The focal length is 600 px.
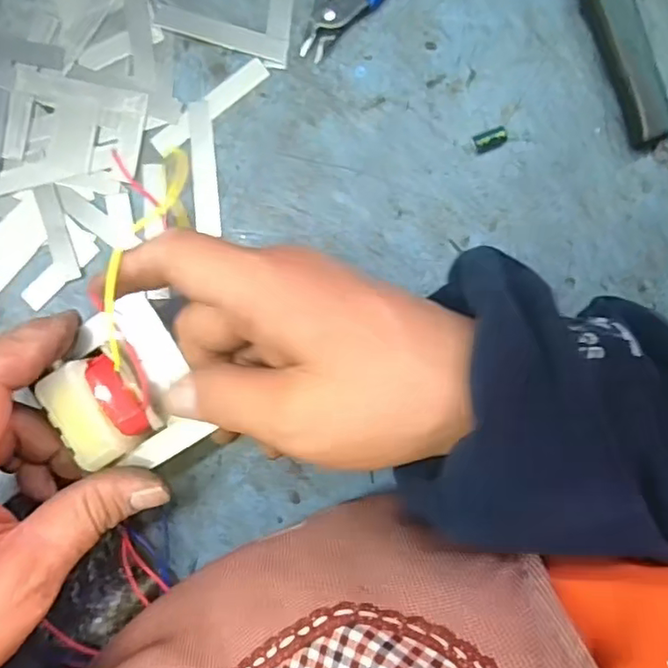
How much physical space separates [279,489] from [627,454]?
0.165m

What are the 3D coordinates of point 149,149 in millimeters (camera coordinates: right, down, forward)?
(-90, -90, 295)

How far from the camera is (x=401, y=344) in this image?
0.655 ft

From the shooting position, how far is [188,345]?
242mm

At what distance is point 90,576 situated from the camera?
289 mm

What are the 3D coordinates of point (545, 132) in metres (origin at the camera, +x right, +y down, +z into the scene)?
(0.101, -0.096, 0.286)

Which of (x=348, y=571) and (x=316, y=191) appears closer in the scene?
(x=348, y=571)

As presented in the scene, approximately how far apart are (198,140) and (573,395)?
20.9cm

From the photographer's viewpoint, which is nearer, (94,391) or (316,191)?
(94,391)

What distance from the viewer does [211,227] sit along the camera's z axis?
0.295 meters

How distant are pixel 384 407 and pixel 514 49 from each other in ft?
0.639

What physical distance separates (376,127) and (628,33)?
0.124m

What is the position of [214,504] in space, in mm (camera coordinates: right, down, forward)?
(-60, 85, 299)

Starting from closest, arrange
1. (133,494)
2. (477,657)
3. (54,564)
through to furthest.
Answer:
(477,657), (54,564), (133,494)

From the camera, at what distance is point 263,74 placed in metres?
0.291

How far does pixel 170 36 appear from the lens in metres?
0.292

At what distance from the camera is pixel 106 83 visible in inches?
11.61

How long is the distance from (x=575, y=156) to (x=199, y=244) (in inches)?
7.31

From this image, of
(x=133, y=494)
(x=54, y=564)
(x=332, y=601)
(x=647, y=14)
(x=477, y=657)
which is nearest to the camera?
(x=477, y=657)

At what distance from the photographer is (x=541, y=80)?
0.284 m

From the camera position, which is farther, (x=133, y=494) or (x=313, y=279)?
(x=133, y=494)

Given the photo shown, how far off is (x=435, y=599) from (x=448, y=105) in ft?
0.715

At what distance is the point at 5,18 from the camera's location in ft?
0.971
